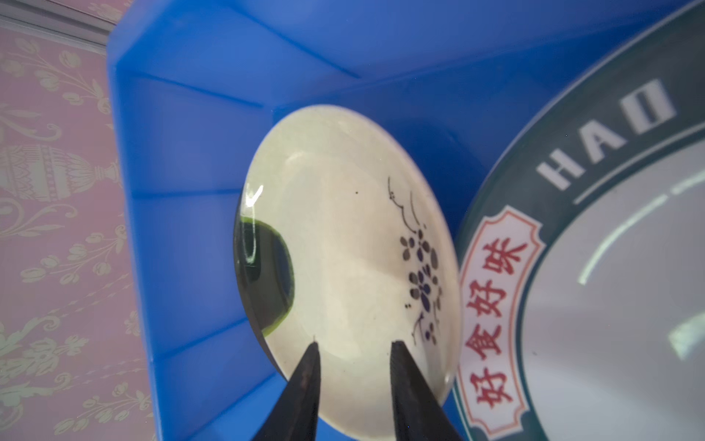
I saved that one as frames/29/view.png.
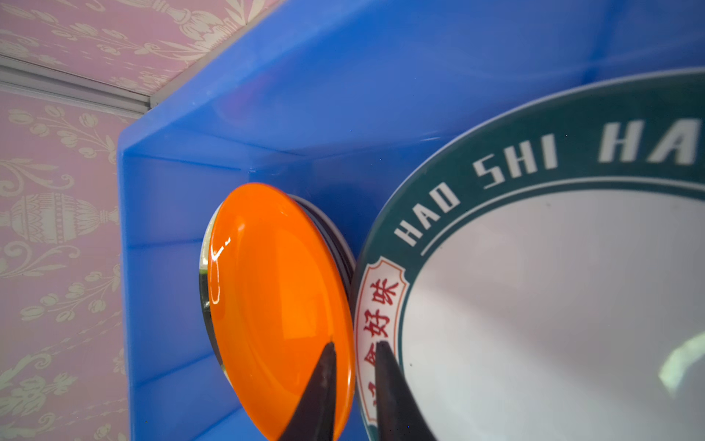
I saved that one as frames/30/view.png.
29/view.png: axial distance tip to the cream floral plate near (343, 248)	52mm
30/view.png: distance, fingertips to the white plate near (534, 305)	75mm
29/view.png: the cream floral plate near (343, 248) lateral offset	4mm to the left
